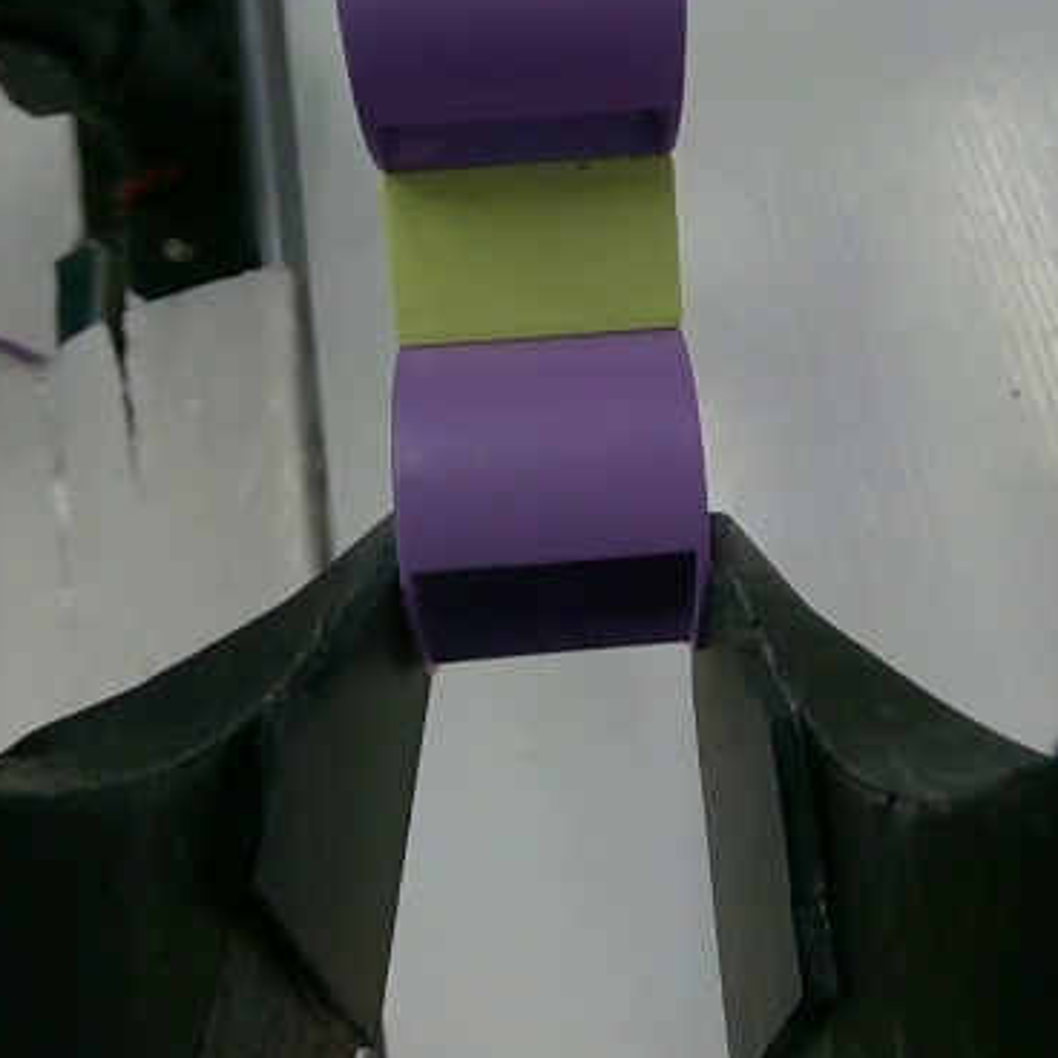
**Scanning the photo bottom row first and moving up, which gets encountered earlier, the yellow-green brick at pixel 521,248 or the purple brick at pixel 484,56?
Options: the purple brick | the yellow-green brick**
the yellow-green brick

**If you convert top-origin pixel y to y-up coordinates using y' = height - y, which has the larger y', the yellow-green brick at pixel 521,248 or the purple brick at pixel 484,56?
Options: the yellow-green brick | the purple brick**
the purple brick

